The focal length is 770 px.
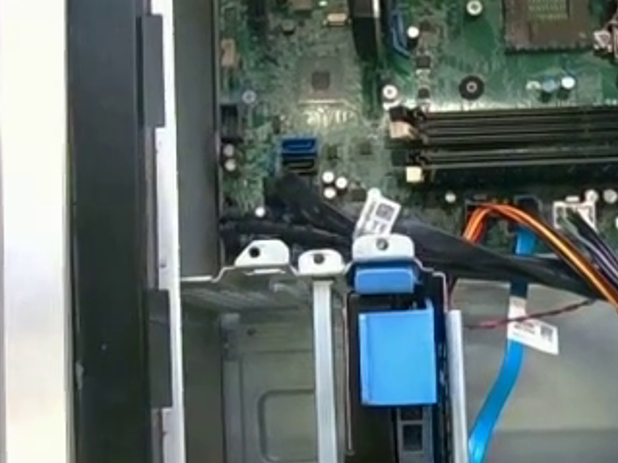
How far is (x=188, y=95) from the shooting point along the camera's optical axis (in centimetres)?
32.1

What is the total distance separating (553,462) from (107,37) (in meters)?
0.27

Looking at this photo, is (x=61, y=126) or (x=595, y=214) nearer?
(x=595, y=214)

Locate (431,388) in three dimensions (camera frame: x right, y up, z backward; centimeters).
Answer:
(3.4, -4.4, -21.2)

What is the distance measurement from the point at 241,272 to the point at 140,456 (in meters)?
0.06

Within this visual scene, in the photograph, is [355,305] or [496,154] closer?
[355,305]

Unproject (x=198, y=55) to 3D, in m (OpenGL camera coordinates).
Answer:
(-0.046, 0.075, -0.348)

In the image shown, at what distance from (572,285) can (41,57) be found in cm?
28.9

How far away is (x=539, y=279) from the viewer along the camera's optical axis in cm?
30.1

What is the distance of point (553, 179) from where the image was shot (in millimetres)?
343

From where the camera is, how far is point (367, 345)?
21.3 cm

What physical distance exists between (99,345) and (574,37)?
269 millimetres

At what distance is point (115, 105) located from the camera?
217mm

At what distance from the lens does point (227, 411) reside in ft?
1.22

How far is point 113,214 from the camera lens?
0.21 meters

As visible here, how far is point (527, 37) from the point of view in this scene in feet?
1.21

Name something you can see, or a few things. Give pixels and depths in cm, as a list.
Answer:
- motherboard [564, 8]: 36.8 cm
